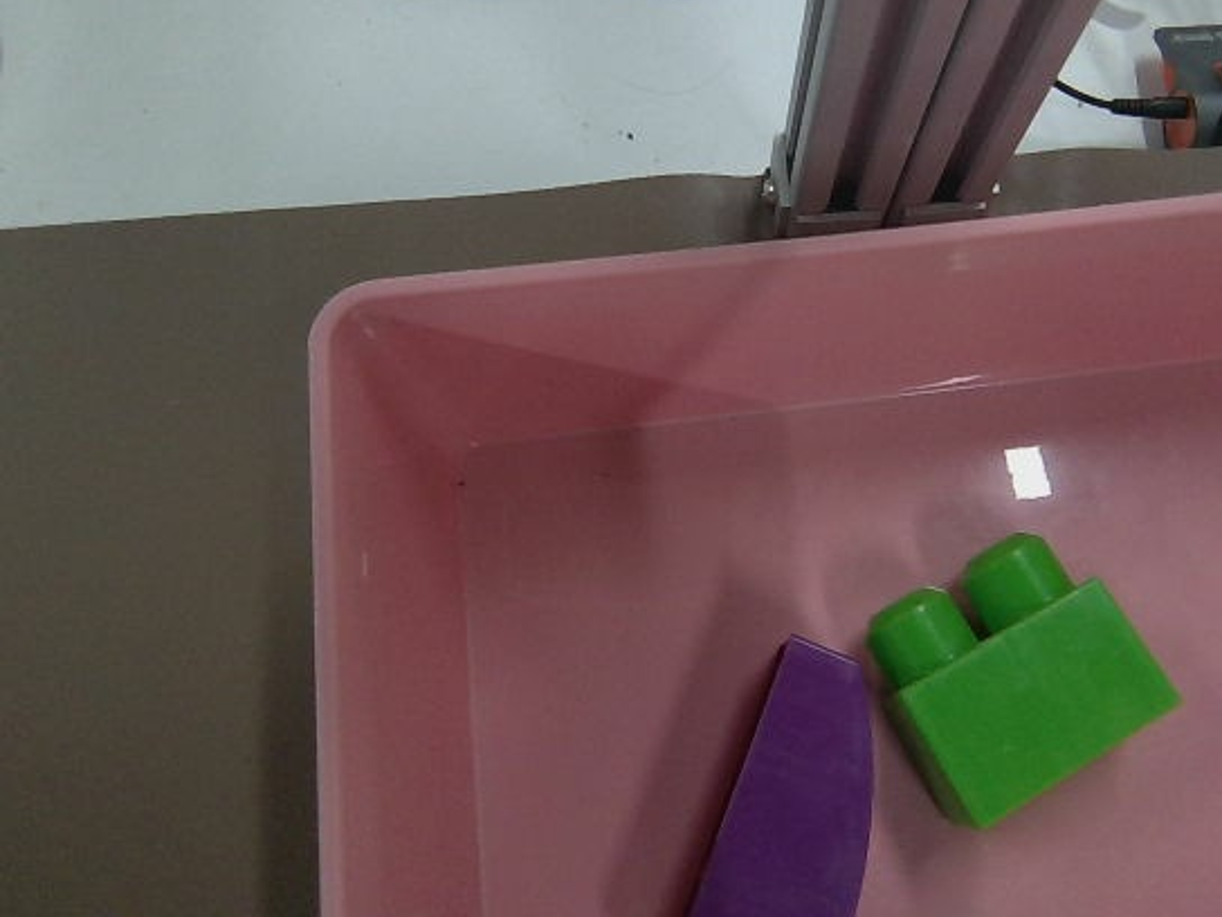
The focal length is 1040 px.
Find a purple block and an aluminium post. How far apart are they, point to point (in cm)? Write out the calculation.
Purple block: at (791, 796), depth ≈ 26.0 cm
Aluminium post: at (964, 19), depth ≈ 24.1 cm
Gap in the image plane ≈ 19.1 cm
Depth gap = 26.0 − 24.1 = 1.9 cm
Total distance = √(gap in the image plane² + depth gap²) = √(19.1² + 1.9²) = 19.2 cm
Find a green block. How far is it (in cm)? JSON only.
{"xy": [1025, 704], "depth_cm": 26.9}
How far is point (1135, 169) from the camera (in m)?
0.36
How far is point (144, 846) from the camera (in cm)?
28.4
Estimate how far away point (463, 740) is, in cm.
28.4
